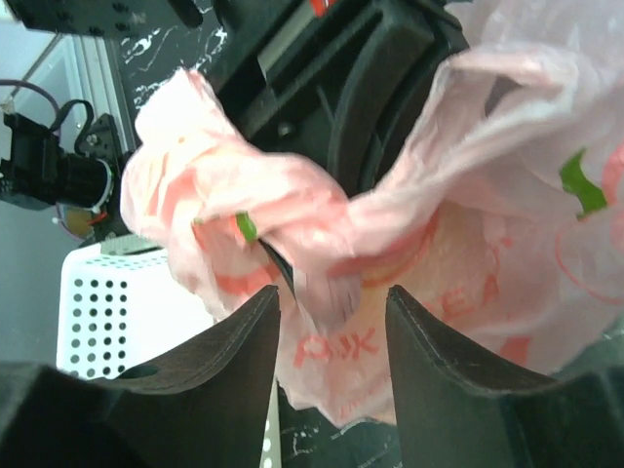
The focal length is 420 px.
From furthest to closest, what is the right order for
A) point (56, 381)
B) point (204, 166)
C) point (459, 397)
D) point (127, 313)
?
point (127, 313)
point (204, 166)
point (459, 397)
point (56, 381)

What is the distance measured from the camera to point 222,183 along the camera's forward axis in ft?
0.47

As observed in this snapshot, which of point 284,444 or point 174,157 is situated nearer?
point 174,157

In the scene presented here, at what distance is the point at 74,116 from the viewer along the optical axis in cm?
62.5

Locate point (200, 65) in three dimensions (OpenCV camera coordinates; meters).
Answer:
(-0.125, -0.189, 0.483)

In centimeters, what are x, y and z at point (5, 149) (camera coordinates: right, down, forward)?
(-29.2, -8.0, 41.9)

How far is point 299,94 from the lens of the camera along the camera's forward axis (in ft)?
0.47

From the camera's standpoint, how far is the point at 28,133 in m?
0.44

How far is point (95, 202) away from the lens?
0.52 m

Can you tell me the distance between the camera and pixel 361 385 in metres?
0.18

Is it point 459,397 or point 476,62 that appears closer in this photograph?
point 459,397

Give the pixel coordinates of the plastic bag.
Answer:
(547, 166)

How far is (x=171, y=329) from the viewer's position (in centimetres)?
45.1

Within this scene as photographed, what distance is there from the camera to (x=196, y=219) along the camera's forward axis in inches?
5.80

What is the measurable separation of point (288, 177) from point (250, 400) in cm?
6.7

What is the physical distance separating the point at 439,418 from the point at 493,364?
0.01 m

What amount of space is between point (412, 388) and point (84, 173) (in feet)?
1.67

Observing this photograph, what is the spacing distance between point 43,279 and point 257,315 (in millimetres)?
621
